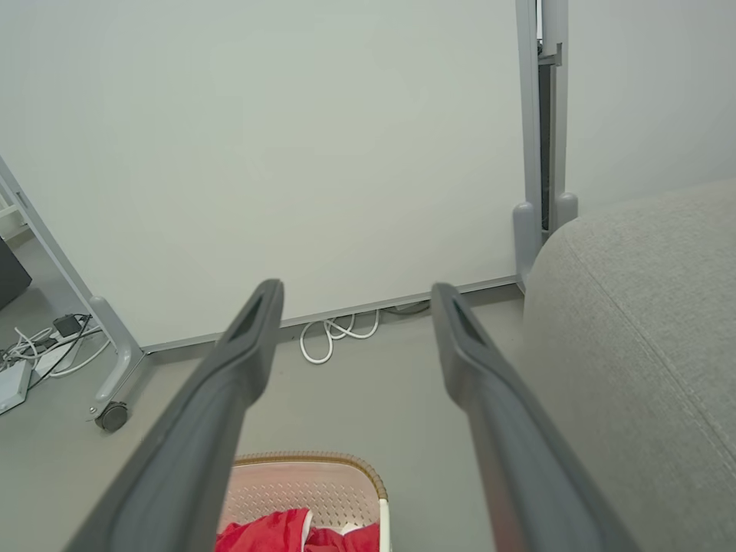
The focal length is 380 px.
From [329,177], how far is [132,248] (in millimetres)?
454

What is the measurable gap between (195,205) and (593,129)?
749 millimetres

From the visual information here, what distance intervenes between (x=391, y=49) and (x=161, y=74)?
38.3 cm

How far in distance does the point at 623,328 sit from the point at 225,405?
323mm

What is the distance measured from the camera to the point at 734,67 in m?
0.591

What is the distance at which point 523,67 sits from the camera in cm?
60.4

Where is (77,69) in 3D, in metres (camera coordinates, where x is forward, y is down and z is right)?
(0.598, -0.350, -0.492)

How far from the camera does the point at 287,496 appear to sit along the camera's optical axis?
19.90 inches

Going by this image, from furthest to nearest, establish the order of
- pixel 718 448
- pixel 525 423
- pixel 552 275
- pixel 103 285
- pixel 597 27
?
pixel 103 285
pixel 597 27
pixel 552 275
pixel 718 448
pixel 525 423

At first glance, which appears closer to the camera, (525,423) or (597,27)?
(525,423)

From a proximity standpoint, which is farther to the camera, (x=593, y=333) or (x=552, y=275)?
(x=552, y=275)

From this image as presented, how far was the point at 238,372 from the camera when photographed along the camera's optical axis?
0.250 feet

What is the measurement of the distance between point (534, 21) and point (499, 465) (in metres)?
0.705

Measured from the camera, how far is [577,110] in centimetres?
63.9

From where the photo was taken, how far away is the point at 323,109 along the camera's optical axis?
63.6cm

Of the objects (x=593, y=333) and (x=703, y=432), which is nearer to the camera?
(x=703, y=432)

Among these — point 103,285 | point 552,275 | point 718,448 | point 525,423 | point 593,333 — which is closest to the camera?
point 525,423

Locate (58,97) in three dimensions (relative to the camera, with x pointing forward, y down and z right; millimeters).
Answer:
(620, -313, -543)

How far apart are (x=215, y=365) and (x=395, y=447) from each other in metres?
0.622

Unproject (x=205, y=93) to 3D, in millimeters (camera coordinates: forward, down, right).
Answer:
(621, -310, -278)

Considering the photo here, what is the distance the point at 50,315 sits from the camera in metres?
1.465

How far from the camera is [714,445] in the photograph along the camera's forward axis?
207 millimetres

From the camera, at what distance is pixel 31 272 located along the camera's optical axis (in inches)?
80.25
